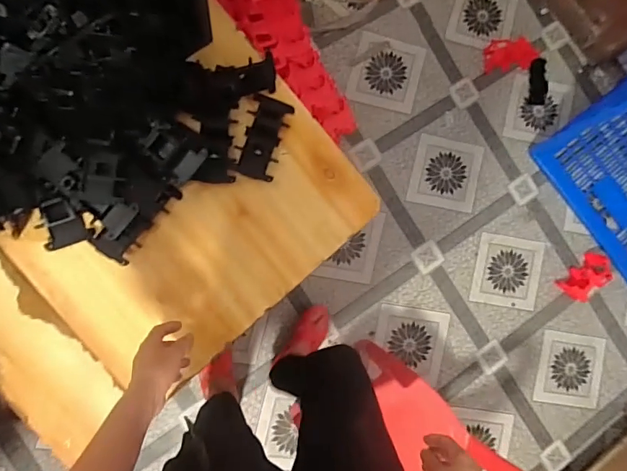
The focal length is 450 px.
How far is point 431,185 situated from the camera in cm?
138.5

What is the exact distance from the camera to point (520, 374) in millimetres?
1375

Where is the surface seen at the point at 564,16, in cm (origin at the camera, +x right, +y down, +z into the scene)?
(80.4, -69.9, 143.8)

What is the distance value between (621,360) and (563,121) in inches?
30.95

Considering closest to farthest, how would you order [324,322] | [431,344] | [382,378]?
[382,378]
[324,322]
[431,344]

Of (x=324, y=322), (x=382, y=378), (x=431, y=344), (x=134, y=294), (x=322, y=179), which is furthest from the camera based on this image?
(x=431, y=344)

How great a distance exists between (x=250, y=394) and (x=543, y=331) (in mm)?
914

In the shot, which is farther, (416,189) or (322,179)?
(416,189)

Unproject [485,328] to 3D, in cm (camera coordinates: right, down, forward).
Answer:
(52.7, 28.3, 137.2)

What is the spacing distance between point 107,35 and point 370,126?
864 mm

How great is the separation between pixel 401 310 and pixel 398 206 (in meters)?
0.308

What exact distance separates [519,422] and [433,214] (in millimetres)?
682

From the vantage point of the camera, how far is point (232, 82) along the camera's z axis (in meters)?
0.697

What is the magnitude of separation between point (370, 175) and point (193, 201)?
28.94 inches

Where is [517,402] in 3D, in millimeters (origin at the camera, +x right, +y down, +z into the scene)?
(620, 507, 1364)

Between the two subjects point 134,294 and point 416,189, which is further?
point 416,189

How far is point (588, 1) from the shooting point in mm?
1356

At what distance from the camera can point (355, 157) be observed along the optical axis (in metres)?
1.353

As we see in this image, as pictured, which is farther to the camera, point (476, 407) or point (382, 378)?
point (476, 407)

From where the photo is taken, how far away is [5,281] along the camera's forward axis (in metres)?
0.677

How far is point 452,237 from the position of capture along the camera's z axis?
4.529 ft

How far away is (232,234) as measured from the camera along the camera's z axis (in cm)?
74.3

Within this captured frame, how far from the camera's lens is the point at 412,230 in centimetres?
136.5
